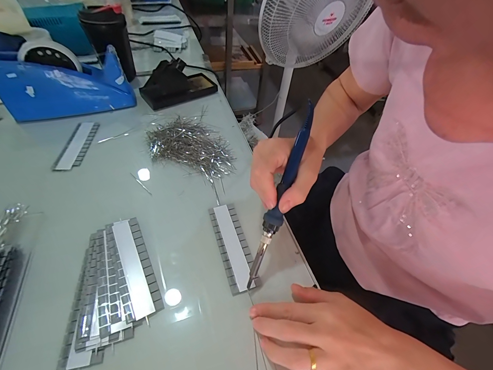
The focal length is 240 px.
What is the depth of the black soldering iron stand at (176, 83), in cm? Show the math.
Opposite edges: (141, 96), (207, 77)
Physical span ≈ 15.5 cm
Apparent span = √((207 - 141)² + (96 - 77)²) = 69 px
Depth = focal length · physical span / apparent span = 240 · 15.5 / 69 = 53.9 cm
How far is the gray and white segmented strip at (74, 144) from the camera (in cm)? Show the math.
Opposite edges: (93, 122), (63, 170)
Physical span ≈ 10.0 cm
Apparent span = √((93 - 63)² + (170 - 122)²) = 57 px
Depth = focal length · physical span / apparent span = 240 · 10.0 / 57 = 42.1 cm
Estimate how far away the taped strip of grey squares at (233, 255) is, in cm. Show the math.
Opposite edges: (221, 205), (246, 291)
Physical span ≈ 12.1 cm
Apparent span = √((246 - 221)² + (291 - 205)²) = 90 px
Depth = focal length · physical span / apparent span = 240 · 12.1 / 90 = 32.3 cm
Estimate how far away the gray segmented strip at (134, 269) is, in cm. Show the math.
Opposite edges: (125, 220), (150, 314)
Physical span ≈ 11.9 cm
Apparent span = √((150 - 125)² + (314 - 220)²) = 97 px
Depth = focal length · physical span / apparent span = 240 · 11.9 / 97 = 29.4 cm
